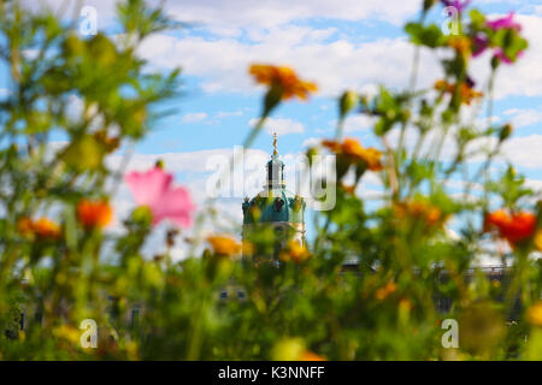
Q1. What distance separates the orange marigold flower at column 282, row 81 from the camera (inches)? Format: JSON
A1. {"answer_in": 35.3}

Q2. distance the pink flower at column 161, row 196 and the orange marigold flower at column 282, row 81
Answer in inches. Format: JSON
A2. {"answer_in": 6.6}

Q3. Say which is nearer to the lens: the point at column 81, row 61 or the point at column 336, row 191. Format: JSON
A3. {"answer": "point at column 81, row 61"}

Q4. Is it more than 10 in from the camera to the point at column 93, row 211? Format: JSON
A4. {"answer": true}

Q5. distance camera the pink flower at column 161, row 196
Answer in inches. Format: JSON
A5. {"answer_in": 31.3}

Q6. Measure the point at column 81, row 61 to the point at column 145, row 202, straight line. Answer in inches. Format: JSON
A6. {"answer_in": 4.6}

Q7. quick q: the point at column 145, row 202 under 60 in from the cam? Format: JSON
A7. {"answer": true}

